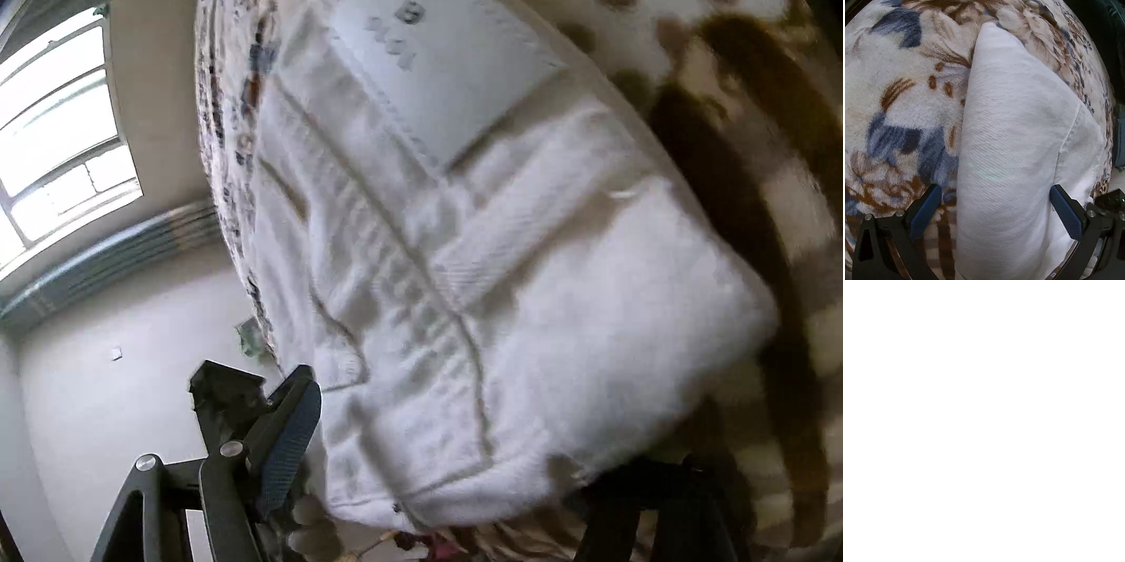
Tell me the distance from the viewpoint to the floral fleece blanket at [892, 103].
75 mm

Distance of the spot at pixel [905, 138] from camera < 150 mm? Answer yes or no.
yes

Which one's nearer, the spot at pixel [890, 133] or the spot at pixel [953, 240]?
the spot at pixel [890, 133]

